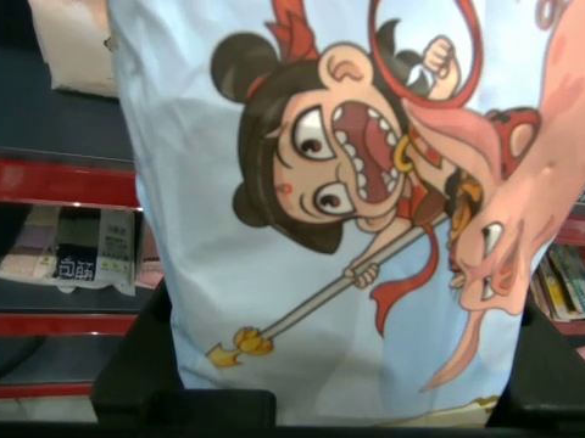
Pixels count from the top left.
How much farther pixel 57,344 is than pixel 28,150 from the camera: 25in.
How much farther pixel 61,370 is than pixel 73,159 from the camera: 24in.
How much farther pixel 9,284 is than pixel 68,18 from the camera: 14in.
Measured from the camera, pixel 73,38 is 13in away.
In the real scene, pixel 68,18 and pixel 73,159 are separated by 4in, point to point.
